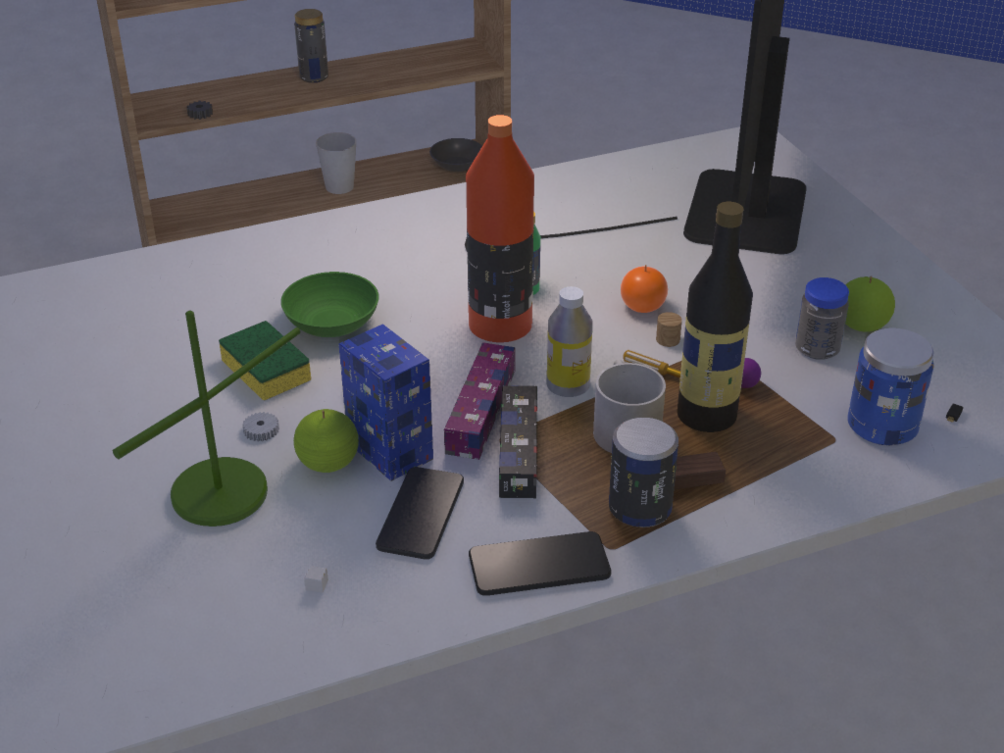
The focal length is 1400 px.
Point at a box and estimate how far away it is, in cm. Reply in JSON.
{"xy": [387, 400], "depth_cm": 160.8}
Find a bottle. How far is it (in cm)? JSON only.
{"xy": [500, 237], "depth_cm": 180.4}
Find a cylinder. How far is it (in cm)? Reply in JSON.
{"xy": [669, 329], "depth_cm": 188.1}
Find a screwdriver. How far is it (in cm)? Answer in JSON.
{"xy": [650, 362], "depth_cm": 184.3}
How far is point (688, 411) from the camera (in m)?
1.749
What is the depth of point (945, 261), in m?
3.320
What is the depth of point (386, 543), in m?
1.587
